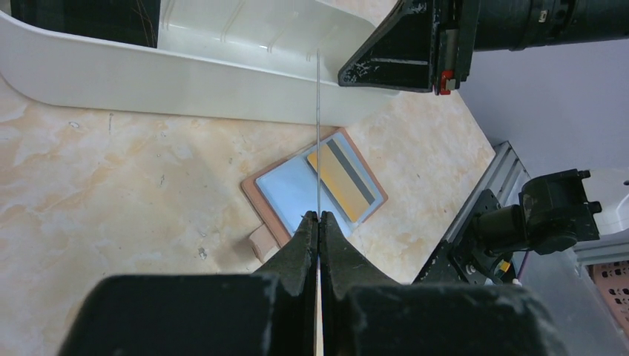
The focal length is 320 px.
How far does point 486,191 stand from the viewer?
54.4cm

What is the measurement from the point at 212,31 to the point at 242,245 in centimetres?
21.1

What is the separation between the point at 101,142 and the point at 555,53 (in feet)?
2.384

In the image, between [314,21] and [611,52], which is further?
[611,52]

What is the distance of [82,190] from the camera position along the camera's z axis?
0.215 meters

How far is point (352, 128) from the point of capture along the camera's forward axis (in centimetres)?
40.6

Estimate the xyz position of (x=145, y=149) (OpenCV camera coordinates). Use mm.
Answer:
(-136, -22, 248)

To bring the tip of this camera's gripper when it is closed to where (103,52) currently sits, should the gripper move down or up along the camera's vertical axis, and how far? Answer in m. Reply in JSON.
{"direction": "up", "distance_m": 0.091}

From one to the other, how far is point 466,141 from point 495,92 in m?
0.177

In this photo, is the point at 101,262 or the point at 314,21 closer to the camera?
the point at 101,262

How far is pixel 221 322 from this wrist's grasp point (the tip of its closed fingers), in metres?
0.119

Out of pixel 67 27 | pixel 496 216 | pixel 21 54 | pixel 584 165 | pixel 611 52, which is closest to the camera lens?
pixel 21 54

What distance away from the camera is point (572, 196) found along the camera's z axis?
375 millimetres

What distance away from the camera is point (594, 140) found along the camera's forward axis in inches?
23.99

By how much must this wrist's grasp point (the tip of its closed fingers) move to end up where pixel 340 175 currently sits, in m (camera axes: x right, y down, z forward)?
(0.023, -0.022, 0.208)

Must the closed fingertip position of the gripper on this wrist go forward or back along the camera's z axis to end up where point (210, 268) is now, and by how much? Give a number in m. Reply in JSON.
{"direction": "forward", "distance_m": 0.096}

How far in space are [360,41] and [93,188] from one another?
0.306 m

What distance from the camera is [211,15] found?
29.6 cm

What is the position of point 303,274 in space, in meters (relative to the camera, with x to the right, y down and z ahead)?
(-0.004, 0.023, 0.077)

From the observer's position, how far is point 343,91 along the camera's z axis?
0.291m

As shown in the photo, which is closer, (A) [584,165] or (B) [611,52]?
(B) [611,52]

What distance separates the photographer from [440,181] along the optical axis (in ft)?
1.593

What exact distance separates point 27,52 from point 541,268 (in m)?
0.728

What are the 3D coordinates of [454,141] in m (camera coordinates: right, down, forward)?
(0.236, -0.065, 0.561)

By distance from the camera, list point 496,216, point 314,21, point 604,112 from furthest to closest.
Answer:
point 604,112 → point 496,216 → point 314,21

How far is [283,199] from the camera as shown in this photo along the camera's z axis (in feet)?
0.979

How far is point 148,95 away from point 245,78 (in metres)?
0.071
